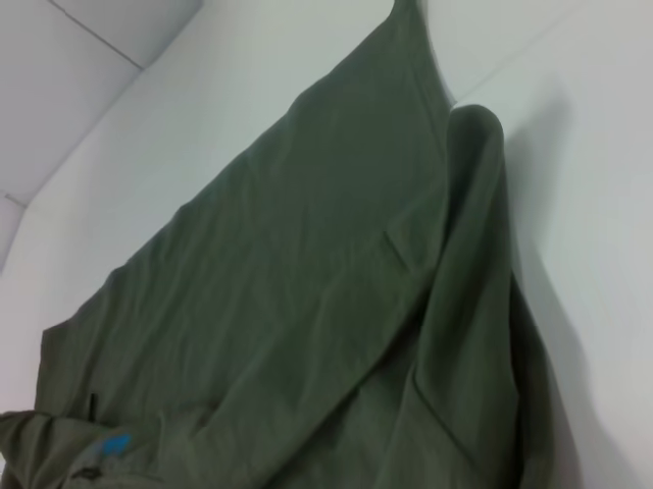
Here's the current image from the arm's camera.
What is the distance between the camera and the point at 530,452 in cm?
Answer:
about 22.3 cm
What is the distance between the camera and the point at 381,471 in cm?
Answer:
about 26.0 cm
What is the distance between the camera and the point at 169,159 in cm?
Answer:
about 70.8 cm
